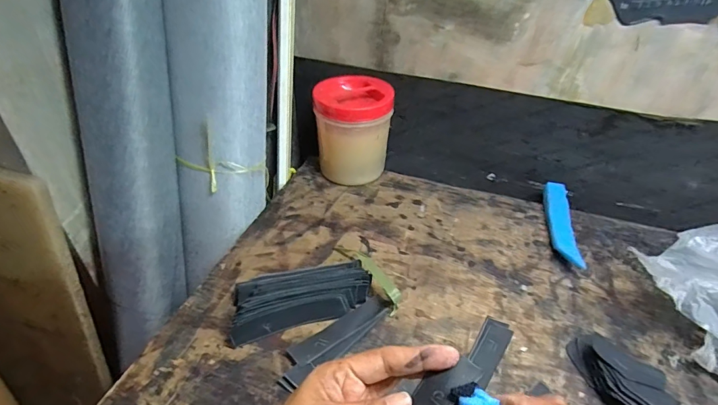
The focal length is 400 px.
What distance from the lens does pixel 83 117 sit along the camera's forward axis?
18.70 inches

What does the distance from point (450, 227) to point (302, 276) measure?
0.756 ft

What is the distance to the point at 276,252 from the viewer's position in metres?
0.536

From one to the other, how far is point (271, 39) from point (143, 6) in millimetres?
178

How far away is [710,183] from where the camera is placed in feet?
1.895

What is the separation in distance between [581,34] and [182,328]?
23.94 inches

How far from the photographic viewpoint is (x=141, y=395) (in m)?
0.384

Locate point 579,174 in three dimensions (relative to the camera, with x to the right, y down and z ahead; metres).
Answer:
(0.345, -0.044, 0.634)

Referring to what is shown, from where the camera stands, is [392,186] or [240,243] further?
[392,186]

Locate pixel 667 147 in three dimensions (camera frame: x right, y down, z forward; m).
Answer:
(0.430, -0.077, 0.564)

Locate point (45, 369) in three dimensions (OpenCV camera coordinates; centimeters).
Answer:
(-52.1, 27.7, 67.2)

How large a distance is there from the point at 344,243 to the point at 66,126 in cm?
36.5

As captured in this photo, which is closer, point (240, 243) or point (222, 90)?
point (222, 90)

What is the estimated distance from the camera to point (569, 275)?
1.708 feet

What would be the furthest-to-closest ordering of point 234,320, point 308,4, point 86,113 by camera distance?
point 308,4 > point 86,113 > point 234,320

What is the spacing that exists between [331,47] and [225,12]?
0.249m

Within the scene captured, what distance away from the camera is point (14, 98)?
1.409ft

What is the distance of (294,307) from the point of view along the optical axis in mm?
443

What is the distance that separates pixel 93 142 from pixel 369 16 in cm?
41.6

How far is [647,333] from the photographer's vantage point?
1.497ft

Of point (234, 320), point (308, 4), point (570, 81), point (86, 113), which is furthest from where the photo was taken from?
point (308, 4)

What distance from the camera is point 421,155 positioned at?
711mm

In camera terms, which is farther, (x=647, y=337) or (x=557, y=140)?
(x=557, y=140)
